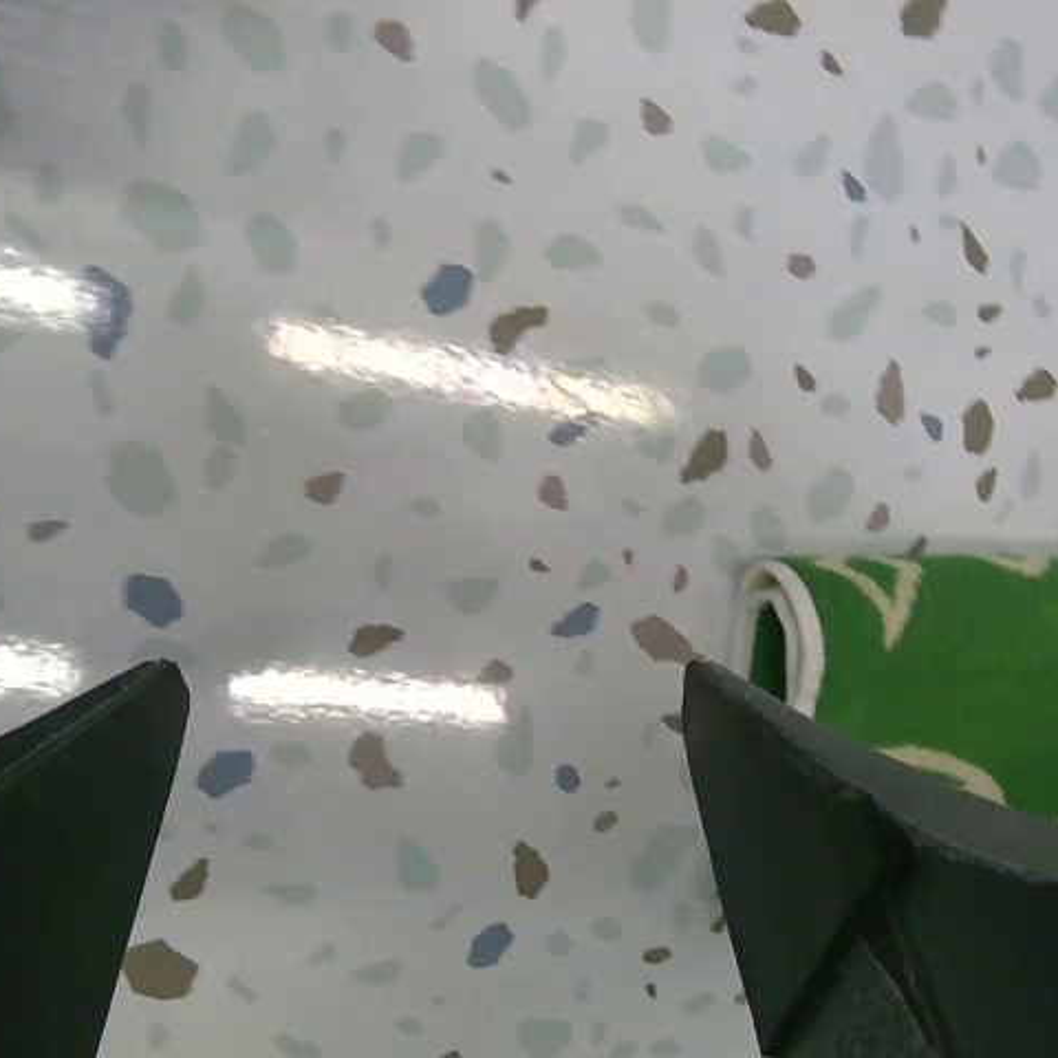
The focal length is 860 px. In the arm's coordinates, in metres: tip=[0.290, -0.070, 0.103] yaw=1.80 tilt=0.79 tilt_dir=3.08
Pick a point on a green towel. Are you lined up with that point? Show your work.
Green towel: at (1008, 677)
Where the gripper would land if it went straight down: (347, 594)
Gap right in the image ≈ 0.229 m
Gap up in the image ≈ -0.037 m
Image right, in the arm's axes = (cos(yaw), sin(yaw)) = (cos(1.80), sin(1.80)) = (-0.227, 0.974)
Image up, in the arm's axes = (-sin(yaw), cos(yaw)) = (-0.974, -0.227)
Move = gap right × image right + gap up × image up = 0.229 × (-0.227, 0.974) + (-0.037) × (-0.974, -0.227) = (-0.016, 0.231) m
Goal = tip + move = (0.290, -0.070) + (-0.016, 0.231) = (0.274, 0.161) m
Distance to move = √((-0.016)² + 0.231²) = 0.232 m
Lined up (within 0.02 m)? 0.232 ≥ 0.02, so no
